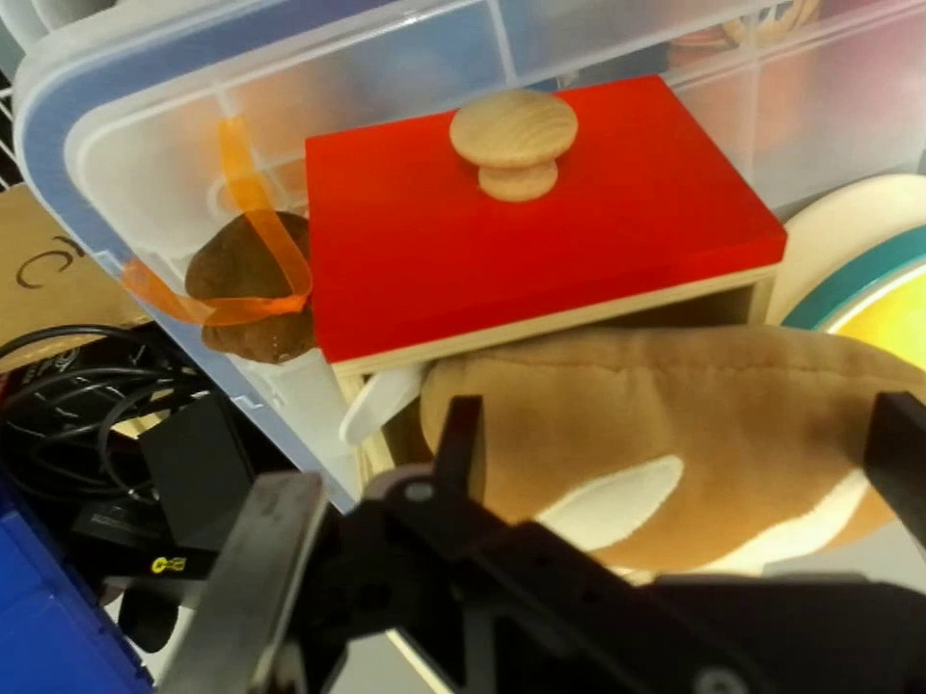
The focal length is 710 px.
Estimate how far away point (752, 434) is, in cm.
15.6
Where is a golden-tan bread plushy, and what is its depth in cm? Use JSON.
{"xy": [676, 437], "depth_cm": 15.7}
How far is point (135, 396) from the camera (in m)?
0.43
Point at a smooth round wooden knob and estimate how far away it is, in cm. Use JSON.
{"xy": [513, 128], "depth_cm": 17.8}
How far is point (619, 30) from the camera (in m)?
0.23
